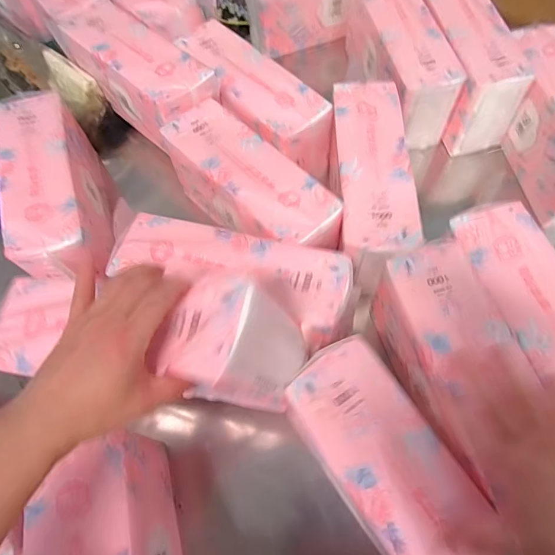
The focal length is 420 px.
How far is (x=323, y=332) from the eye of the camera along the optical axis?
42.1 cm

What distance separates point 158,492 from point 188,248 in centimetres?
25.2

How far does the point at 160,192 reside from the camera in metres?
0.801

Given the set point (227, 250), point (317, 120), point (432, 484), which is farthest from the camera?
point (317, 120)

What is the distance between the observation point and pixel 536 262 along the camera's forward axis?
42.8cm

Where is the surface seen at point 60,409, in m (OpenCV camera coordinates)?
(-0.136, 0.082, 0.269)

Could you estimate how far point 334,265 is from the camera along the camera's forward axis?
0.446m

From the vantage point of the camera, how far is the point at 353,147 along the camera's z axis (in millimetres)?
510

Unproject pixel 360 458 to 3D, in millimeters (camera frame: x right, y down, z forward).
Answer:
(71, 153, 359)

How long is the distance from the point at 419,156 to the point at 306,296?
1.229 ft

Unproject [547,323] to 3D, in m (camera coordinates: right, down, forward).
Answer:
(0.261, 0.044, 0.399)

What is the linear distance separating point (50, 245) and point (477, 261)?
0.473 m

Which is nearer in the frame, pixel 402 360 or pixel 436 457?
pixel 436 457

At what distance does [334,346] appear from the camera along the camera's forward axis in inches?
15.59

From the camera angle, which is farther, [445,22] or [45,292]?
[445,22]

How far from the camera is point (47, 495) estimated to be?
1.202 ft

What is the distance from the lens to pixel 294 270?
44.5cm

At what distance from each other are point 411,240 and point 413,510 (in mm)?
256

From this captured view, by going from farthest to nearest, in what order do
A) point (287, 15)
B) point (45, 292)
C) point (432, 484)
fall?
point (287, 15) → point (45, 292) → point (432, 484)

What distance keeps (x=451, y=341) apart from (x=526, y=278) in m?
0.107

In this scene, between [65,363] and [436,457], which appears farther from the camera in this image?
[436,457]

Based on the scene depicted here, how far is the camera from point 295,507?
1.556 ft

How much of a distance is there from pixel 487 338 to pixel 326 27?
2.052 feet
